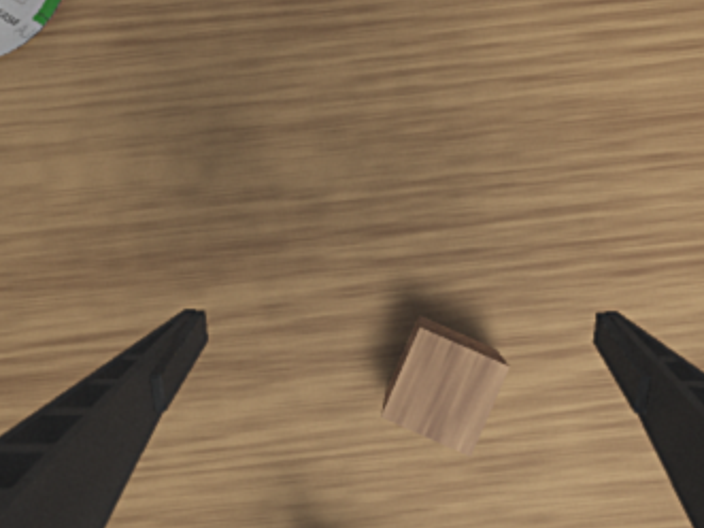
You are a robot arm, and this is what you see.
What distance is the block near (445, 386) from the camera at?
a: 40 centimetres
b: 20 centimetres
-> b
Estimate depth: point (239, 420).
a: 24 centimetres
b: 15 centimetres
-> a
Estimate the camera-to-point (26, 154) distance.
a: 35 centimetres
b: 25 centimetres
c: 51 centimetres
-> b
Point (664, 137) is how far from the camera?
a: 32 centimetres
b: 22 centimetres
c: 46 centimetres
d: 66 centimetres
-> b
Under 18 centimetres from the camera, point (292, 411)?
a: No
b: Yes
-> a
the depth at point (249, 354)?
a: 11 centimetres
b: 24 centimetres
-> b
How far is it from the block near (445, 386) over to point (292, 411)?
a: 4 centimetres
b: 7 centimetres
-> b
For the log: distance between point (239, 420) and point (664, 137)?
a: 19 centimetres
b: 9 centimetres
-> a
